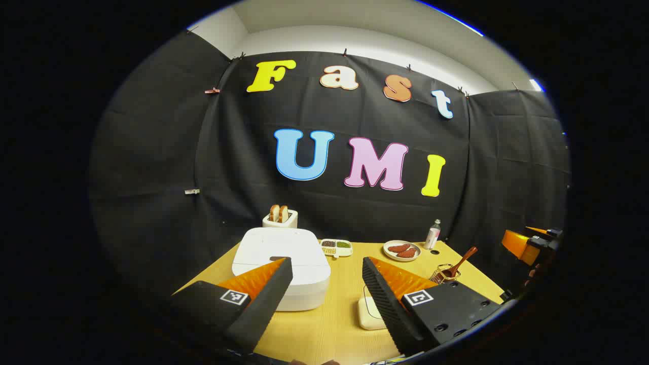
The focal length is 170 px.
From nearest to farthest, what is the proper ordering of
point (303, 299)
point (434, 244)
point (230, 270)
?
point (303, 299)
point (230, 270)
point (434, 244)

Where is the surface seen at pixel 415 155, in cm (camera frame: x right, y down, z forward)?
(50.6, -19.5, 79.7)

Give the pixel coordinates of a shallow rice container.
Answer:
[368, 313]

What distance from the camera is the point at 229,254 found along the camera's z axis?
53.6 cm

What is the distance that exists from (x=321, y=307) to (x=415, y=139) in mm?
978

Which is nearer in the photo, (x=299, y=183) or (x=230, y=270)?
(x=230, y=270)

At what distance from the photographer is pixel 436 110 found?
0.79 metres

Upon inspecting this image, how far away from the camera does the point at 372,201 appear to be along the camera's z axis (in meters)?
0.81

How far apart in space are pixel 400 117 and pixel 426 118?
201 mm

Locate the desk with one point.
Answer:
(329, 324)

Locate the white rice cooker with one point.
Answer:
[297,247]

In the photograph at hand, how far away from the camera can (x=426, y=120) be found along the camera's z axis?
0.79m

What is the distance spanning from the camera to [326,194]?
0.81 meters

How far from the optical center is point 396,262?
0.57 metres

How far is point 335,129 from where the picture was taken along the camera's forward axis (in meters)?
0.79

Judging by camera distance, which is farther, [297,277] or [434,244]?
[434,244]

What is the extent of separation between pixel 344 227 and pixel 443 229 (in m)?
0.69

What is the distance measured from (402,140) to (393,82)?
0.46 meters

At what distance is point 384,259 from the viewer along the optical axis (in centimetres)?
60.6

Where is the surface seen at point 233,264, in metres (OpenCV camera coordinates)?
(-0.206, 0.201, 0.282)
